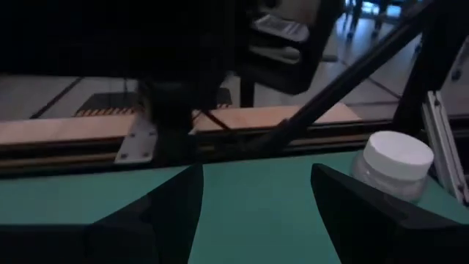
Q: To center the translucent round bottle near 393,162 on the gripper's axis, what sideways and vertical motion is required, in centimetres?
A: Right 12 centimetres and down 3 centimetres
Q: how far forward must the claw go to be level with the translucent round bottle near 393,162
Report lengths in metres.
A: About 0.08 metres
